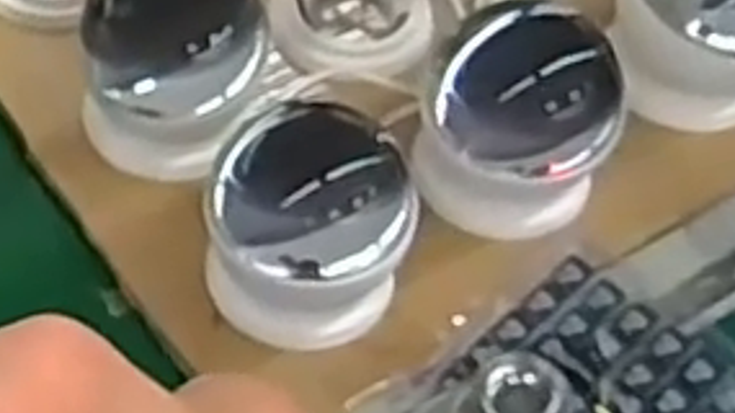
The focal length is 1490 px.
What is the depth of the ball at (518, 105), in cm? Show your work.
Edge pixels: (518, 0), (518, 240)
True span ~ 9.5 cm
Apparent span = 240 - 0 = 240 px
Depth = focal length * true span / apparent span = 1490 * 9.5 / 240 = 59.0 cm
